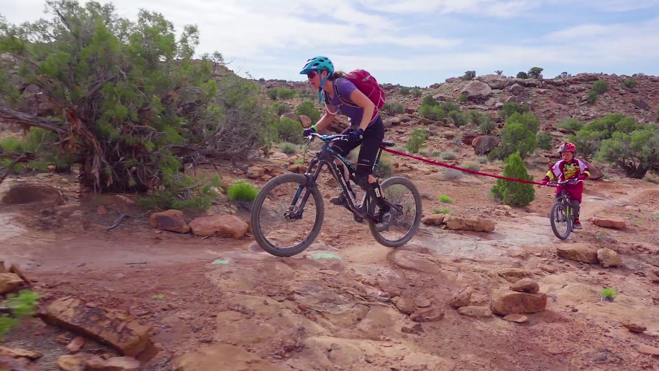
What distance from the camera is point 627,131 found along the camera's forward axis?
76.9ft

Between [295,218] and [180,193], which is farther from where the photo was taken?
[180,193]

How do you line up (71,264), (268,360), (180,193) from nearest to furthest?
(268,360) → (71,264) → (180,193)

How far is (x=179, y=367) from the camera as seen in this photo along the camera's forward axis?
252 cm

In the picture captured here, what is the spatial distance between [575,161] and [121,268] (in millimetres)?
7311

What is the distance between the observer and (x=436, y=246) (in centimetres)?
596

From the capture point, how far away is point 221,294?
3.46m

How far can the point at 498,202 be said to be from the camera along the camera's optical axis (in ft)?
36.5

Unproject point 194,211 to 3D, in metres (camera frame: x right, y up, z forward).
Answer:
(-1.78, -0.34, 5.95)

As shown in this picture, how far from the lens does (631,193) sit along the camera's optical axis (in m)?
14.0

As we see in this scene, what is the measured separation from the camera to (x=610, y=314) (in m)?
4.49

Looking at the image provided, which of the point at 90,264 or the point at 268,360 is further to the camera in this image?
the point at 90,264

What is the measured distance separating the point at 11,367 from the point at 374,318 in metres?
2.47

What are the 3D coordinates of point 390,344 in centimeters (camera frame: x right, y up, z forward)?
(46, -120, 338)

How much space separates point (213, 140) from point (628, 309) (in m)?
5.69

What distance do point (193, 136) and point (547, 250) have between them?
17.7 ft

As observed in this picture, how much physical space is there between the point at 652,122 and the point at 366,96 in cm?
3816

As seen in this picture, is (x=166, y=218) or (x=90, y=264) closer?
(x=90, y=264)

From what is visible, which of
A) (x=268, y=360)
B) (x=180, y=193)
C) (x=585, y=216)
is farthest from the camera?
(x=585, y=216)

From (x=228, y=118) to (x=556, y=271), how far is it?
206 inches

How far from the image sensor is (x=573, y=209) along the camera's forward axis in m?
7.73

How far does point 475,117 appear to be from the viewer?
2967cm

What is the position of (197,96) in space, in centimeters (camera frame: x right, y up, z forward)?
(-186, 125, 634)
